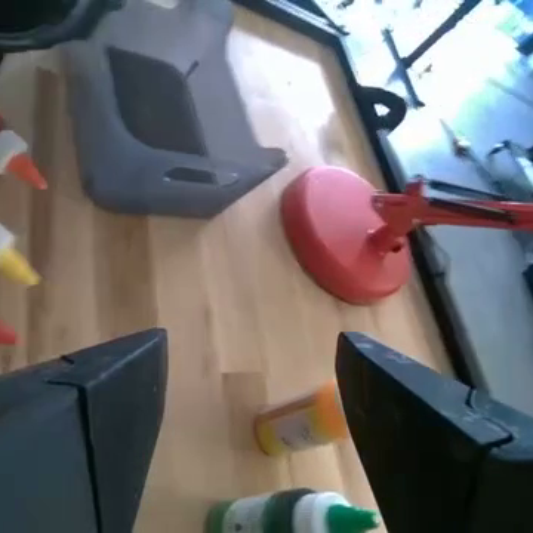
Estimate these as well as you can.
**Question:** Q: lateral offset of the orange cap @ x=21, y=168 from the end effector's fingertips. Round it.
**Answer:** Left by 14 cm

**Question:** Determine whether the yellow cap @ x=12, y=264 is positioned to the right of the gripper in the frame.
**Answer:** Nope

**Question:** if the hand moves 43 cm straight ahead, does it still fall short of the orange cap @ x=21, y=168
**Answer:** Nope

**Question:** How far are the gripper fingertips from the green bottle @ x=290, y=511? Round it.
**Answer:** Approx. 16 cm

**Question:** Along the line the hand is pointing, how far ahead of the fingertips does the yellow cap @ x=12, y=264 lie? Round it.
**Answer:** Approx. 17 cm

